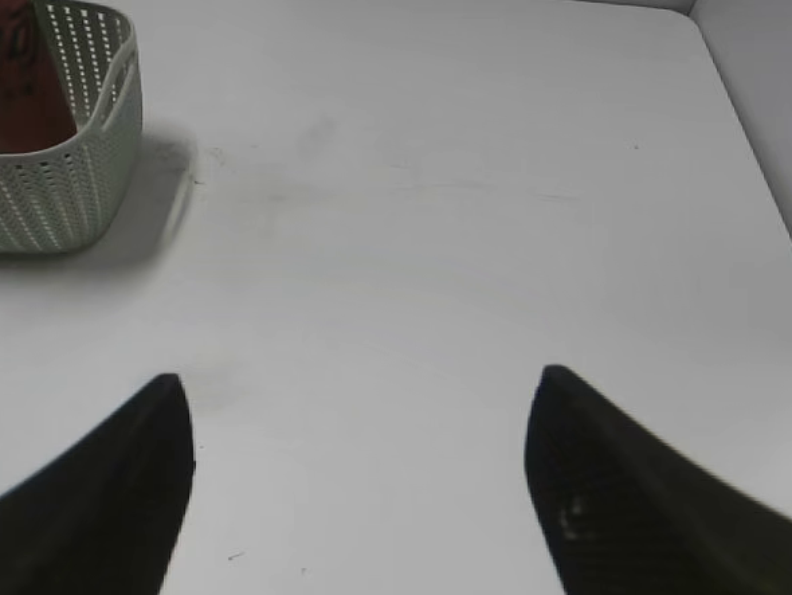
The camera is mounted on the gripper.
Operator: I'd like the distance from the camera to the basket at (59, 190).
Robot: approx. 33.2 cm
Operator: how far is the hand from the cola at the finger tips
Robot: approx. 30.9 cm
Operator: Could you work out how far sideways the hand must move to line up with the basket?
Robot: left: 14.8 cm
